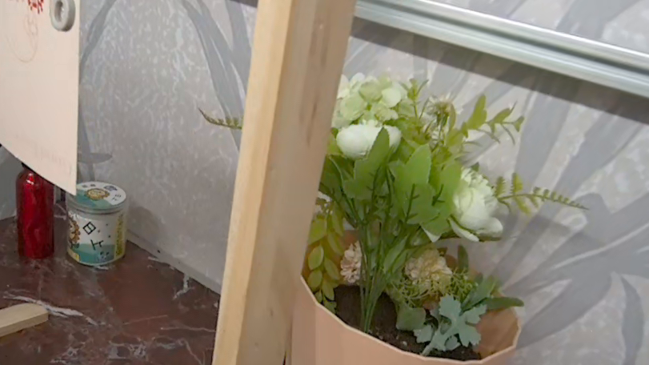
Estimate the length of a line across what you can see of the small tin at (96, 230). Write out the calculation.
Physical span ~ 11.2 cm
Endpoints: (96, 181), (96, 266)
Apparent span = 266 - 181 = 85 px
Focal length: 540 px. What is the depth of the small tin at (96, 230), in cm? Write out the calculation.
Distance = focal length * physical span / apparent span = 540 * 11.2 / 85 = 71.2 cm
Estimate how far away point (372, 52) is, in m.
0.588
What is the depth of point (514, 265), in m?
0.566
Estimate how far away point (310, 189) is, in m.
0.171
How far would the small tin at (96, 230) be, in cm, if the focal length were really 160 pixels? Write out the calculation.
Distance = focal length * physical span / apparent span = 160 * 11.2 / 85 = 21.1 cm
